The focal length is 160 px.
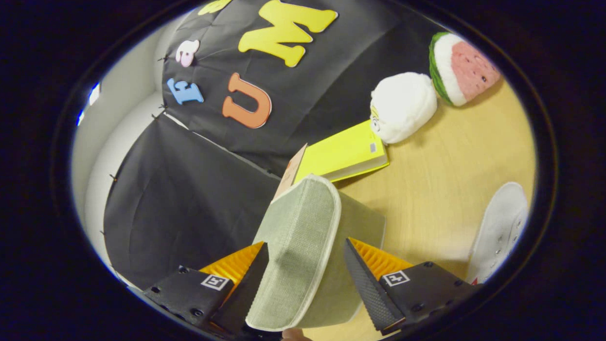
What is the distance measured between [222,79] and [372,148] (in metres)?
0.747

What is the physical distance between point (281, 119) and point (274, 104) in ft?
0.301

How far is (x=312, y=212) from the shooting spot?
0.163m

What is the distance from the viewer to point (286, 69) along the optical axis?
1.552 feet

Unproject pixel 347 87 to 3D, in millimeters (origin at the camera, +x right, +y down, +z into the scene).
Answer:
(157, -343, 471)

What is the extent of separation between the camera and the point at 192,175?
853 millimetres

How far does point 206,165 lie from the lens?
2.954ft

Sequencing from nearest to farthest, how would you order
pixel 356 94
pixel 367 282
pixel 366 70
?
pixel 367 282
pixel 366 70
pixel 356 94

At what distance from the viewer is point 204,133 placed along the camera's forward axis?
2.967 ft

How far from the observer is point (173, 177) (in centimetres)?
79.9

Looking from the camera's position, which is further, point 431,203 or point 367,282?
point 431,203

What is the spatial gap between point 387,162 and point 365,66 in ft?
1.264

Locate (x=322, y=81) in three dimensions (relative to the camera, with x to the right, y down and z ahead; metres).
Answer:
(0.070, -0.376, 0.483)

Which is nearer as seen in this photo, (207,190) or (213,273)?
(213,273)

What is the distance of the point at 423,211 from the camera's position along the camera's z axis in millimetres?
166

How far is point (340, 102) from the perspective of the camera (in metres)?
0.535

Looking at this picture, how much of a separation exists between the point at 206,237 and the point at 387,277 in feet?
3.518

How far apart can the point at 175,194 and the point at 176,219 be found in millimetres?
193

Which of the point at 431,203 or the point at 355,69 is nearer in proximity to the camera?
the point at 431,203

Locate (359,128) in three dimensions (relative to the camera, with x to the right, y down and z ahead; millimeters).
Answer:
(157, -138, 407)

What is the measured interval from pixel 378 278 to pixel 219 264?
0.114 meters

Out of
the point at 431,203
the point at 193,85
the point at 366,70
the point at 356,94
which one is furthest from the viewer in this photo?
the point at 193,85

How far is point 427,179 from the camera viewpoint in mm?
189
